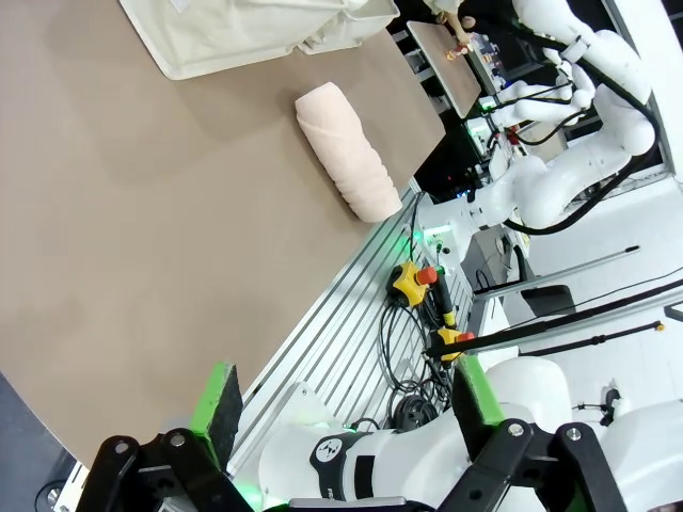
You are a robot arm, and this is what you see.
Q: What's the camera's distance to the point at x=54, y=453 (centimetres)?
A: About 71.6 cm.
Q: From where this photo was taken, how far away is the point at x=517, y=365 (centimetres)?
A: About 36.6 cm.
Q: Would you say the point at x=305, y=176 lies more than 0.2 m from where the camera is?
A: Yes.
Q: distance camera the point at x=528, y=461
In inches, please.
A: About 3.5 in.
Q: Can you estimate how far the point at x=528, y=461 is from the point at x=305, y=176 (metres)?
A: About 0.479 m.
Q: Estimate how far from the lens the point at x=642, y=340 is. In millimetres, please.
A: About 2328 mm.
